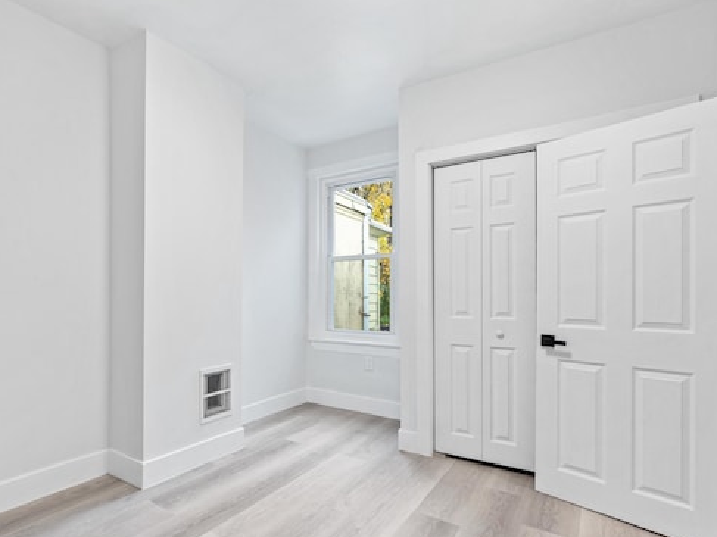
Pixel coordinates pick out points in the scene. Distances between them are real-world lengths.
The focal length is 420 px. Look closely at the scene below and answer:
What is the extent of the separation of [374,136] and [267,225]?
131cm

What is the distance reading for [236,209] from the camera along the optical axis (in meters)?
3.02

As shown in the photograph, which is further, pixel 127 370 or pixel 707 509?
pixel 127 370

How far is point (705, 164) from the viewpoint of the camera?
2025 mm

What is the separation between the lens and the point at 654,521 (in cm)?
200

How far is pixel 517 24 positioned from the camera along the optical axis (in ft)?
8.15

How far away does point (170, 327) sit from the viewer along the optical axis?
2516 millimetres

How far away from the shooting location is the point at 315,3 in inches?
90.1

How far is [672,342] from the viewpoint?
80.9 inches

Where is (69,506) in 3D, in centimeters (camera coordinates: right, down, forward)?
(-154, 127, 207)

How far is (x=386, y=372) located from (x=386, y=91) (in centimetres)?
233

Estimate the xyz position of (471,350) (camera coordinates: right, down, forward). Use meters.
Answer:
(0.75, 0.56, 2.81)

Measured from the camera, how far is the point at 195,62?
277 centimetres

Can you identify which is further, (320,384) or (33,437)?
(320,384)

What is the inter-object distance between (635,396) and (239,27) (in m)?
2.91

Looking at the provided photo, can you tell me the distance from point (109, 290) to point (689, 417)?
321 centimetres

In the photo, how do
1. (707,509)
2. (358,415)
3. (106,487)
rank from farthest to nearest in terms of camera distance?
1. (358,415)
2. (106,487)
3. (707,509)

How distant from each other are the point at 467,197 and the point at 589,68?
0.95m

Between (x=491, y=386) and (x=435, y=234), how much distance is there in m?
1.09

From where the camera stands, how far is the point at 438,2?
2.30 meters

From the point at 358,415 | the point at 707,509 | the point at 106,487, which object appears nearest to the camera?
the point at 707,509

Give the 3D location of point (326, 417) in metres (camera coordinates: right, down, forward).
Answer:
(-0.30, 1.35, 3.70)
